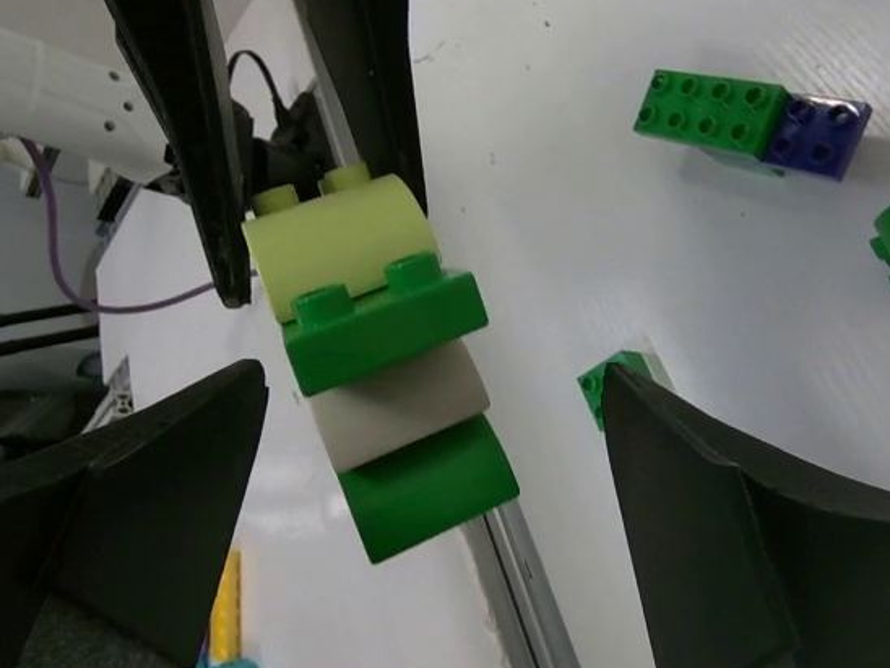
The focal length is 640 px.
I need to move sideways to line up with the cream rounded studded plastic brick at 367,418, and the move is 0.4 inches to the left.
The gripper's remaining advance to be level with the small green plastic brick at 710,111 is 6.5 inches.
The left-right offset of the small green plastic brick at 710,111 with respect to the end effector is 4.7 inches to the right.
